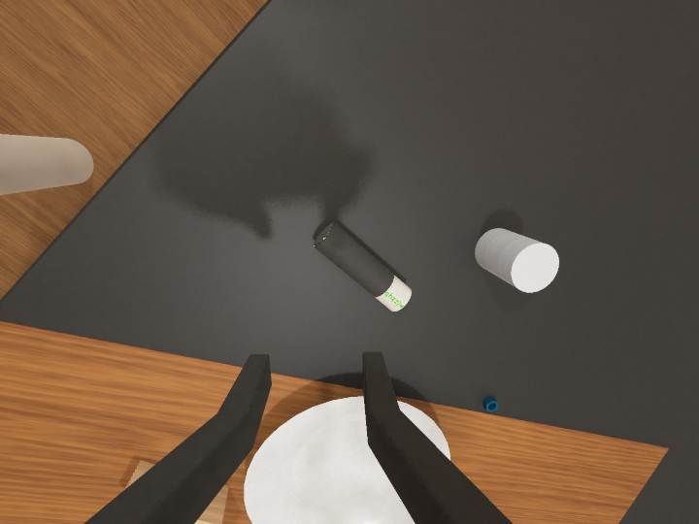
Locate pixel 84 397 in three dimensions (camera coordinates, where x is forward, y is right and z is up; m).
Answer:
(0.214, -0.162, -0.083)

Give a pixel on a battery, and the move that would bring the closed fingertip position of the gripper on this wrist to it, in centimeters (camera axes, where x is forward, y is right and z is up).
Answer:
[362,267], offset (7.9, 1.9, 3.4)

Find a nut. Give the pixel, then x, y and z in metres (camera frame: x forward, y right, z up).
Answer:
[488, 406], at (0.268, 0.107, -0.111)

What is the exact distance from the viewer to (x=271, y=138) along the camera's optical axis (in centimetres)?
18.8

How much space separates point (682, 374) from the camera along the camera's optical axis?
29.3 centimetres

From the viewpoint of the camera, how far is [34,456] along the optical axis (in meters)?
0.220

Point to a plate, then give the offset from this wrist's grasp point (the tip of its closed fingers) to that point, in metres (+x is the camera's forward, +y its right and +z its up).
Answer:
(327,470), offset (0.137, -0.005, -0.116)

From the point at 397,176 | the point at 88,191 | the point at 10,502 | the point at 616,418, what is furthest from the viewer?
the point at 88,191

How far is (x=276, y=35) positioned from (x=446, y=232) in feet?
0.472

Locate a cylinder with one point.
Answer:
[517, 259]

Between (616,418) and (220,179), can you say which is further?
(616,418)

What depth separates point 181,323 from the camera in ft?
0.691

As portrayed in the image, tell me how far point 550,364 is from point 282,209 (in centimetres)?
23.1

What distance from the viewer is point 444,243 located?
0.223 m

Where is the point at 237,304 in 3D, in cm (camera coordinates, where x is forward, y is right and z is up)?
(21.3, -6.8, -2.6)

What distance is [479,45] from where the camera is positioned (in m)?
0.191

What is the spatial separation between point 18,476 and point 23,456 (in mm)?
17

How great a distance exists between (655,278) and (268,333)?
0.283 metres

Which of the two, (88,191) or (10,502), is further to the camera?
(88,191)

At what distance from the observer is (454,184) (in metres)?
0.212

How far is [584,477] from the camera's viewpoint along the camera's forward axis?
31.1cm
